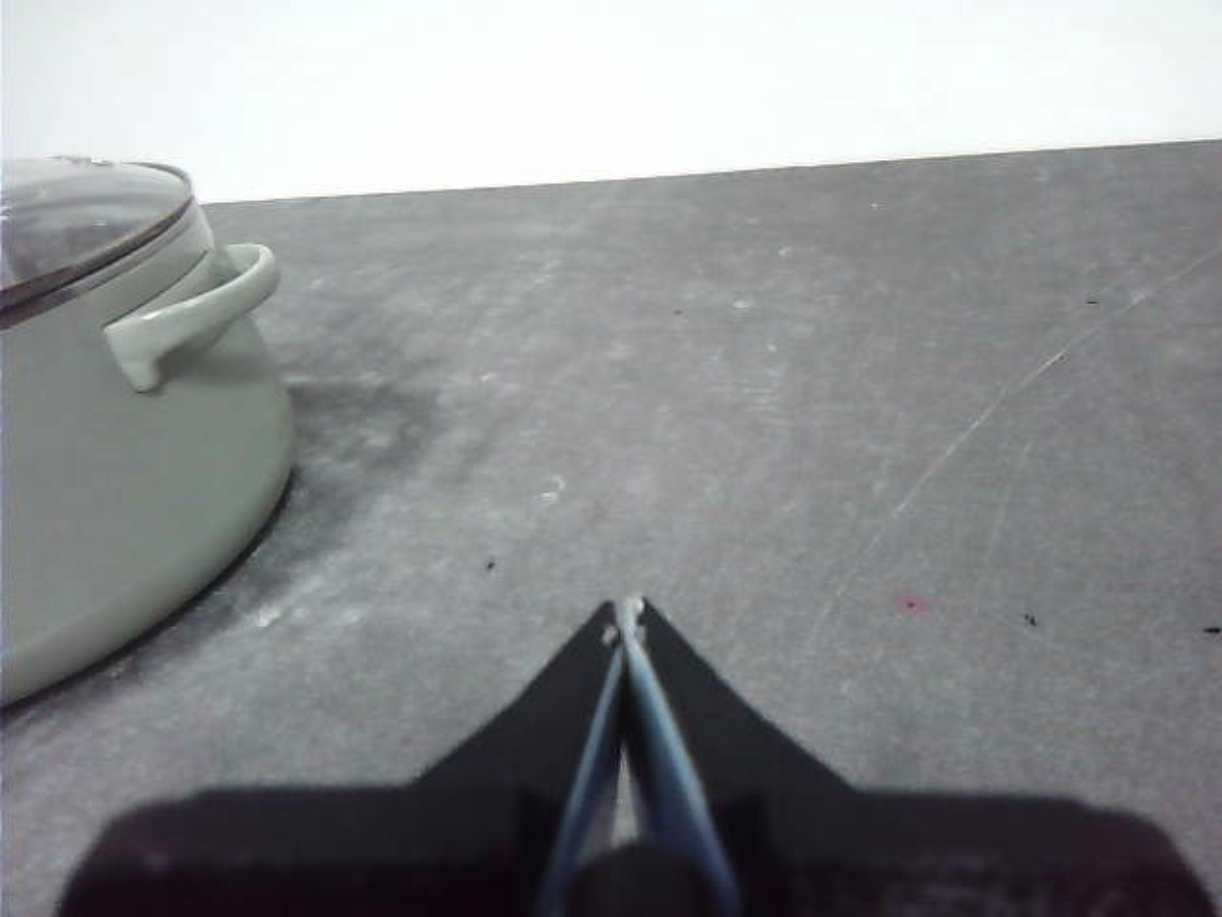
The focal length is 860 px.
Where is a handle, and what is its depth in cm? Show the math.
Location: (155, 329)
Edge pixels: (119, 364), (273, 261)
Size in pixels = √((273 − 119)² + (364 − 261)²) = 185 px
Actual size ≈ 6.1 cm
Depth = focal length × actual size / size in pixels = 860 × 6.1 / 185 = 28.4 cm
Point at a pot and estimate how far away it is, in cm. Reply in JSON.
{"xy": [146, 415], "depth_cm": 29.2}
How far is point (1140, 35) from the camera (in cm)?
63.0
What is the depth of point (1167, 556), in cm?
29.6
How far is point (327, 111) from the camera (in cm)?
82.1
